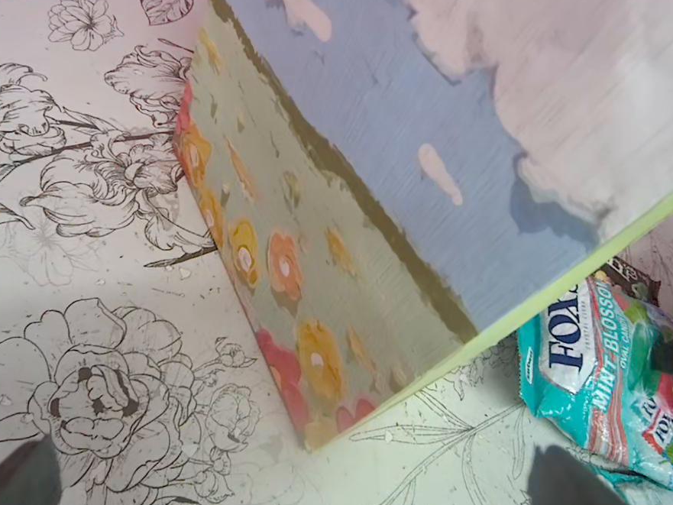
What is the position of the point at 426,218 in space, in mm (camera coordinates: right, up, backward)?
(29, 12, -172)

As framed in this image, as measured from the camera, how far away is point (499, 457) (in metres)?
0.337

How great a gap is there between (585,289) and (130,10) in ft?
1.334

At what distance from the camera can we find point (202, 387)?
11.18 inches

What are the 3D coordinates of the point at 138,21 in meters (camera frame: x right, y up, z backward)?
(-0.164, 0.179, -0.393)

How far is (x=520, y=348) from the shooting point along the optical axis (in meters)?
0.355

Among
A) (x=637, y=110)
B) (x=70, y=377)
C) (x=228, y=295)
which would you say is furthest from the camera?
(x=228, y=295)

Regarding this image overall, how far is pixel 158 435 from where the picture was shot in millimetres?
265

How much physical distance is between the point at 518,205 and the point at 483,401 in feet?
0.758

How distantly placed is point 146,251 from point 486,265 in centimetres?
21.7

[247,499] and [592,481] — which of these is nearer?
[592,481]

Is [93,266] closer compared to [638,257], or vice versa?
[93,266]

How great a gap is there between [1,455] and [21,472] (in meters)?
0.186

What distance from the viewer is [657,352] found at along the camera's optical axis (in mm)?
372

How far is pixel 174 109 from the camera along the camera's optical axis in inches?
14.35

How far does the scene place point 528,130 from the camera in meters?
0.135

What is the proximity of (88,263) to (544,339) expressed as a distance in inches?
11.39

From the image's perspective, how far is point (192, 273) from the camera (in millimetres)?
312

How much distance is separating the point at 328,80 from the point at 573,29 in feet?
0.311

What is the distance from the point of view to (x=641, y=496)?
0.340 m

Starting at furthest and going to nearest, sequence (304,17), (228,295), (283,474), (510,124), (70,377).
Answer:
(228,295) > (283,474) > (70,377) > (304,17) > (510,124)

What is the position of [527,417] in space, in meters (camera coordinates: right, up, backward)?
(0.120, -0.096, -0.357)

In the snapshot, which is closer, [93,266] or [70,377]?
[70,377]
